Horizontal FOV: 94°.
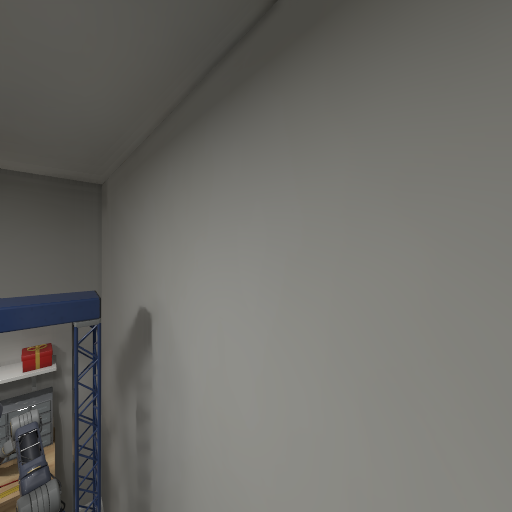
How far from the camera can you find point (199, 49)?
0.458 metres

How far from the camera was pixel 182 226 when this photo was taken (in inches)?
24.98

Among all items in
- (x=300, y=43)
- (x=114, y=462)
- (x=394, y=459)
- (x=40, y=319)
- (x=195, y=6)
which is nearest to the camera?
(x=394, y=459)

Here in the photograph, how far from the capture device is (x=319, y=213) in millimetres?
305

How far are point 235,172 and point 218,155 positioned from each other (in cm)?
7.9

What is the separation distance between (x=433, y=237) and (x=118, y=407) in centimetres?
166.6

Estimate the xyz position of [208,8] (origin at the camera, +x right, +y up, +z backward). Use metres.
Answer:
(-0.075, 0.392, -0.376)

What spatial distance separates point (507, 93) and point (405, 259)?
14.2cm

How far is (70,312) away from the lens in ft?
2.046

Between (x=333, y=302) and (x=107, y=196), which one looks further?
(x=107, y=196)

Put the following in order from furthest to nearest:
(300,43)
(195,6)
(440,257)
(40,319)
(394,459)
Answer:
(40,319), (195,6), (300,43), (394,459), (440,257)

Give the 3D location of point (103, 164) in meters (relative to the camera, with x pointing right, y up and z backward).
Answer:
(-0.789, 0.474, -1.230)

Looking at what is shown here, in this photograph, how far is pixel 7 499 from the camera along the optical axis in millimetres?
1186

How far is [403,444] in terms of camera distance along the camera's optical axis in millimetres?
233

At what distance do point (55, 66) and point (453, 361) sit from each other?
2.801ft

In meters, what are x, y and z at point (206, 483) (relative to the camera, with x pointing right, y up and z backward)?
(-0.113, -0.519, -0.542)

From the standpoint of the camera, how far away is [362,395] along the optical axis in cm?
26.4

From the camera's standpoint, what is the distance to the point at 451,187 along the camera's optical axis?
0.204m

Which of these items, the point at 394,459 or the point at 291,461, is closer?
the point at 394,459

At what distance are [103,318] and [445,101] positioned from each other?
2.040 m

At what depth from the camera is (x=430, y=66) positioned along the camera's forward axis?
21.4 centimetres

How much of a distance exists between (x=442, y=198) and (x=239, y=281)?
317mm

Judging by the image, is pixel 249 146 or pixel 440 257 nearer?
pixel 440 257
